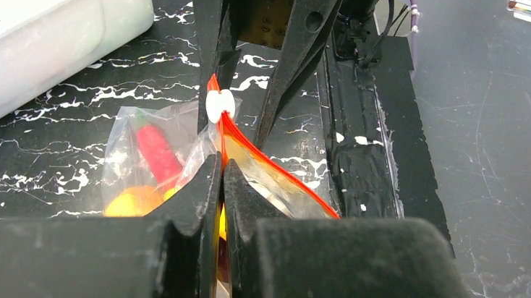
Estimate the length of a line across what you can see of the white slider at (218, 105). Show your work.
Physical size ~ 1.5 cm
Edge pixels: (205, 108), (235, 103)
Apparent size = sqrt((235 - 205)**2 + (108 - 103)**2) = 30 px
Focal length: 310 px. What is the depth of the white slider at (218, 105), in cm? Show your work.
Distance = focal length * physical size / apparent size = 310 * 1.5 / 30 = 15.5 cm
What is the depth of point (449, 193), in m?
0.382
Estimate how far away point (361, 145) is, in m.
0.414
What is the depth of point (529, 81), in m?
0.448
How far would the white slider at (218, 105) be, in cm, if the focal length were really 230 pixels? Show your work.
Distance = focal length * physical size / apparent size = 230 * 1.5 / 30 = 11.5 cm
